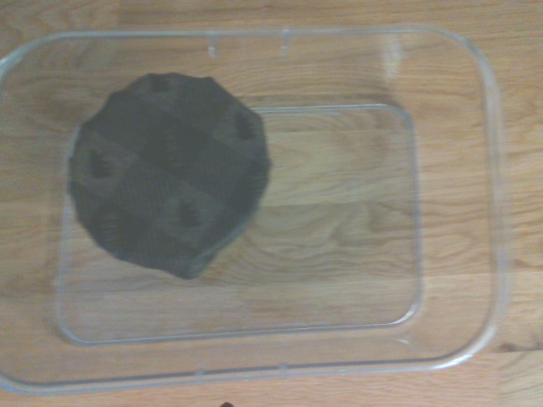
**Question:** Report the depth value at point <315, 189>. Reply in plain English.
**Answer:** From where the picture was taken, point <315, 189> is about 13.5 in away.

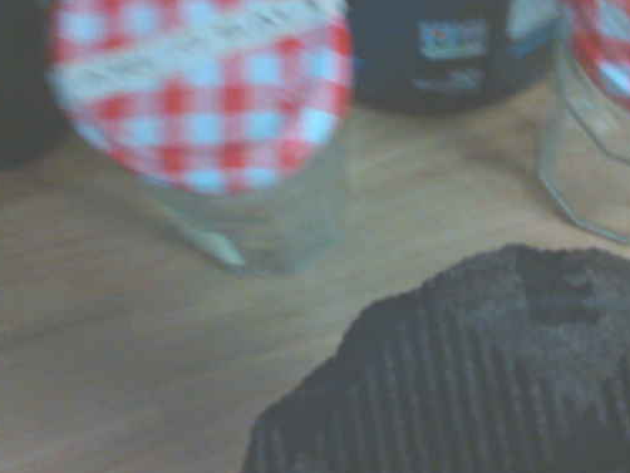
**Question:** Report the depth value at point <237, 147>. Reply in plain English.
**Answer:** From where the picture was taken, point <237, 147> is about 6.0 in away.

